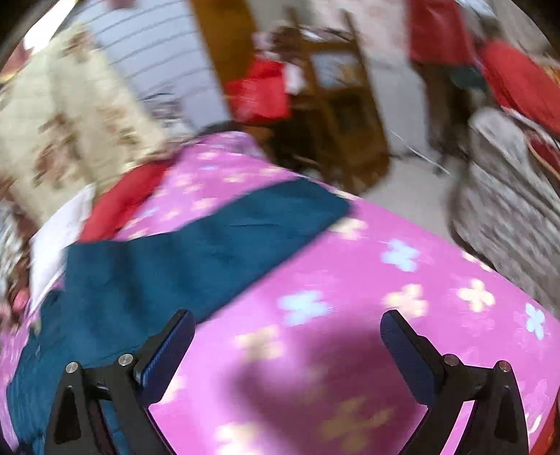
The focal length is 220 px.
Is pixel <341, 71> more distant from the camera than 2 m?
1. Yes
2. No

2

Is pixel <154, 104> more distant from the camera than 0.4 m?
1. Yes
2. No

1

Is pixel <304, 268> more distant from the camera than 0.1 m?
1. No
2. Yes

2

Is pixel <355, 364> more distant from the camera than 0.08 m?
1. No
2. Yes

2

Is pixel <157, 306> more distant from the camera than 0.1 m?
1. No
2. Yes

2

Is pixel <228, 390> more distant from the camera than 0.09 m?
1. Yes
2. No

1

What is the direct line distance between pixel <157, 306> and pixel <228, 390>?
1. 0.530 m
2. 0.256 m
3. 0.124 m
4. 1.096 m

3

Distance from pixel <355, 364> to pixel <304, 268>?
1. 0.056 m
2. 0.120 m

2

